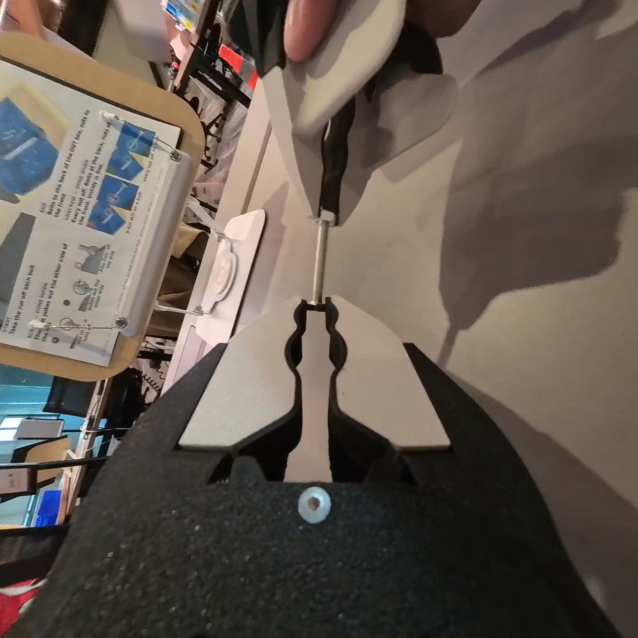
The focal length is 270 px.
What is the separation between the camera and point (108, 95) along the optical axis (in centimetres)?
29.5

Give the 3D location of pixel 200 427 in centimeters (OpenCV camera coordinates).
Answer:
(-3.0, 2.7, 6.7)

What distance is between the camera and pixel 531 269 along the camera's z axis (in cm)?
13.9

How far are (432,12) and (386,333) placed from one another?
0.127 m

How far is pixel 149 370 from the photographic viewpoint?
2627 millimetres

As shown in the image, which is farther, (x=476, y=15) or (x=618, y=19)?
(x=476, y=15)

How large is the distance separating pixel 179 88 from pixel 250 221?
306.3 cm

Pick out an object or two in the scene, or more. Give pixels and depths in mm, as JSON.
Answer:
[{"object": "grey table", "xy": [535, 379], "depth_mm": 127}, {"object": "white plate", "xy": [238, 262], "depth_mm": 427}, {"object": "instruction board", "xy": [86, 207], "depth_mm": 291}, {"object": "thin nut", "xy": [315, 303], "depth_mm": 129}]

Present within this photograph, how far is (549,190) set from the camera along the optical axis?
141 mm

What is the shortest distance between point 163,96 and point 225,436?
402 millimetres

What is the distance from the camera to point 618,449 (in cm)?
10.4

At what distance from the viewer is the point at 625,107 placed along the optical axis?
0.126m

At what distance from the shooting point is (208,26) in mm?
2002

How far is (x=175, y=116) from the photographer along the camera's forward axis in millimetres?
308

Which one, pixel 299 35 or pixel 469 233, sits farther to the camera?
pixel 469 233

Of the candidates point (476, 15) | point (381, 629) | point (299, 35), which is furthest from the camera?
point (476, 15)

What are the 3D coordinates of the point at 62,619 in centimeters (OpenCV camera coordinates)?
(-3.6, 4.2, 3.7)

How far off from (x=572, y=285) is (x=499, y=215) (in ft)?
0.184
